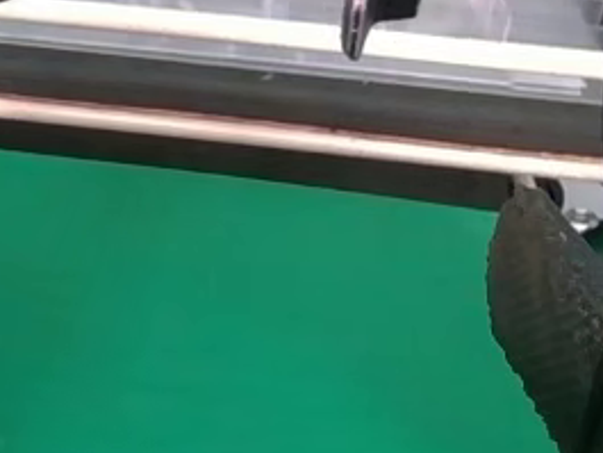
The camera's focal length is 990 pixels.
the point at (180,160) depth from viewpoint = 1.029 meters
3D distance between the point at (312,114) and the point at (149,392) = 0.463 meters
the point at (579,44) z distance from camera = 1.130 meters
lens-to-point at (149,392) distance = 0.629 meters
